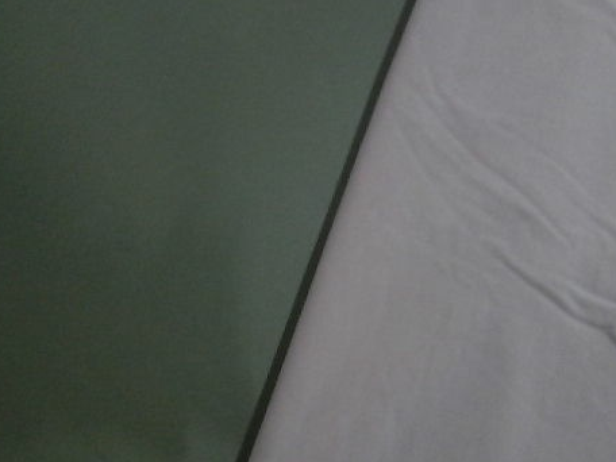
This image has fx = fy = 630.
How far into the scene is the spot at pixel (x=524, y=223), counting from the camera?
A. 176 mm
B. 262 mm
B.
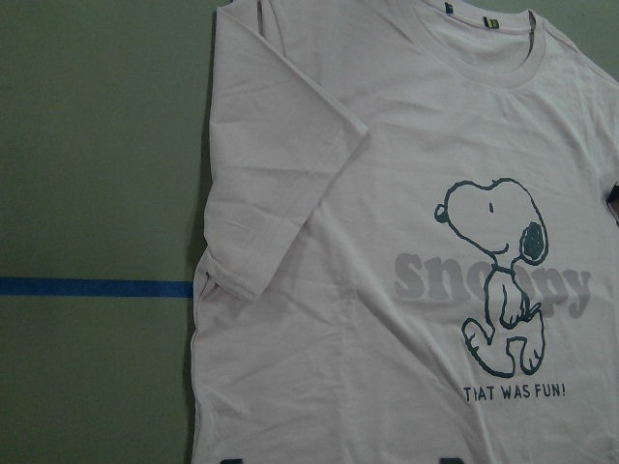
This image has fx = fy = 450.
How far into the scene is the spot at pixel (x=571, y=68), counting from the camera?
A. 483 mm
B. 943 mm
A.
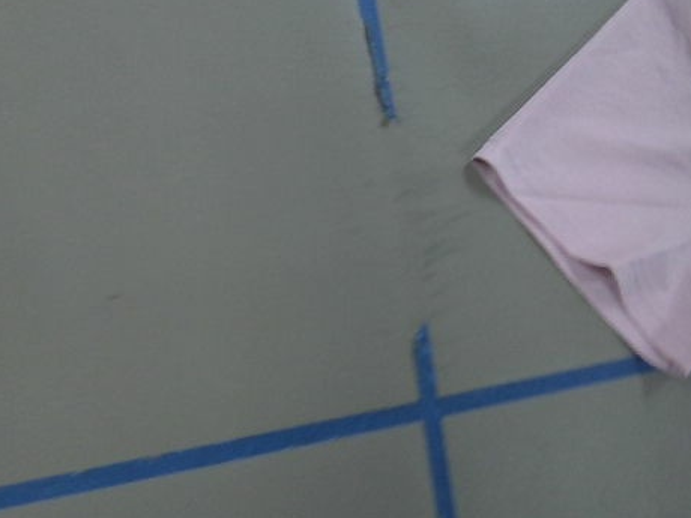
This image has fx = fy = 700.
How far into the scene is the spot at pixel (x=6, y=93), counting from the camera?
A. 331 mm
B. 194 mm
A.
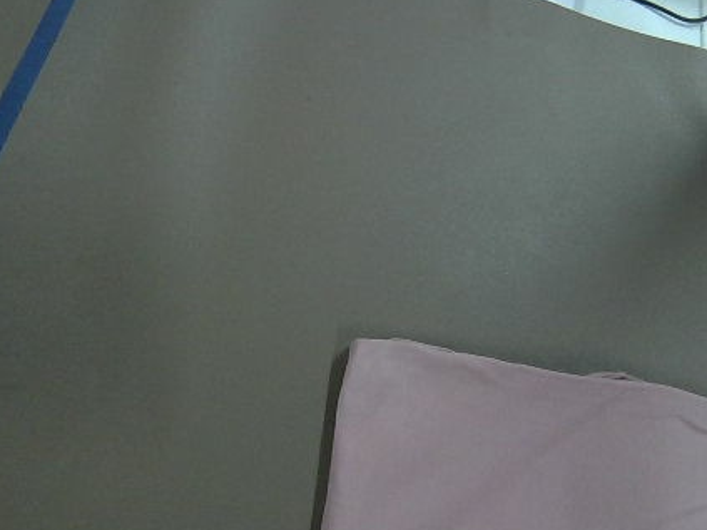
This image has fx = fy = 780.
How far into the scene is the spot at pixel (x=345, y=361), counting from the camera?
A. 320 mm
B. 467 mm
A.
